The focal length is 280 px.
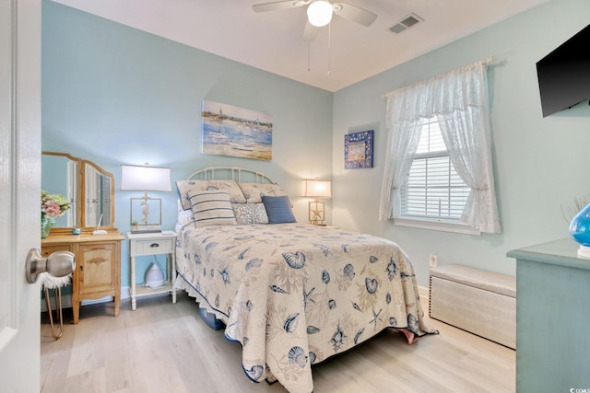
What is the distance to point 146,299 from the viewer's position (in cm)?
287

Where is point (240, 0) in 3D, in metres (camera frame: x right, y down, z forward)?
(-0.48, -1.72, 2.42)

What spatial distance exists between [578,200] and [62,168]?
14.4 feet

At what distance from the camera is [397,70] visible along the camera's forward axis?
3480 millimetres

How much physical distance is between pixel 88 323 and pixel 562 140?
417 centimetres

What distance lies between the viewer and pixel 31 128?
0.53m

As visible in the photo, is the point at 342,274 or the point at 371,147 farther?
the point at 371,147

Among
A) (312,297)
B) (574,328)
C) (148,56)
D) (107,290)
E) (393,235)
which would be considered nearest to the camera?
(574,328)

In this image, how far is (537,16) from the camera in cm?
237

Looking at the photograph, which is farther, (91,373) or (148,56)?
(148,56)

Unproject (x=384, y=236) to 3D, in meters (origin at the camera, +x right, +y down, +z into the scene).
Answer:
(1.18, 0.53, 3.62)

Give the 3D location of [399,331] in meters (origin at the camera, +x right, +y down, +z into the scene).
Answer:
(0.84, 1.09, 2.22)

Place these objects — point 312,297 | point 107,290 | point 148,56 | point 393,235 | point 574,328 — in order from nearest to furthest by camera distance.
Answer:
point 574,328
point 312,297
point 107,290
point 148,56
point 393,235

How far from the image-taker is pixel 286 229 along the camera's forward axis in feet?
8.77

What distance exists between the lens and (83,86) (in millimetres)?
2666

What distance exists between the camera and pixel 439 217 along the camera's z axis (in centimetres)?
309

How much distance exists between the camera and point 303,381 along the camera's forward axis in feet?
4.68

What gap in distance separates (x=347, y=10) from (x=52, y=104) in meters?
2.71

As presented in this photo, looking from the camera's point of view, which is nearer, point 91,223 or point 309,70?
point 91,223

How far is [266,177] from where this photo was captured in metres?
3.83

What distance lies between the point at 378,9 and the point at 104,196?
318cm

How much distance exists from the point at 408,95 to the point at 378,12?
1059 mm

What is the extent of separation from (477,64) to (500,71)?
0.65 ft
